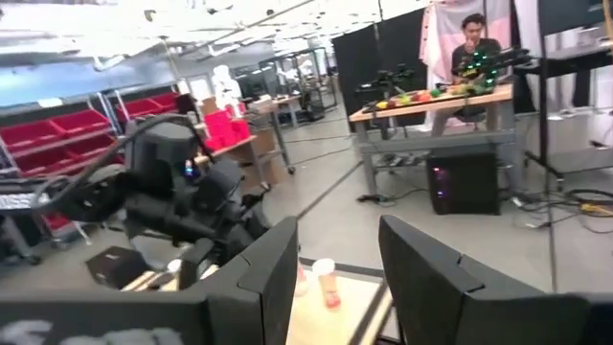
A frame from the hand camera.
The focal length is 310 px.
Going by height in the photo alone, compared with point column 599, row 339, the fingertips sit higher.
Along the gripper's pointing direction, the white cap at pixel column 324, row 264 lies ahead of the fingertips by 24 centimeters.
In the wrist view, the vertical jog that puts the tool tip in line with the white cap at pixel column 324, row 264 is 20 centimeters down.
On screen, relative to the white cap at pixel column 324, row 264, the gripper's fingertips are higher.
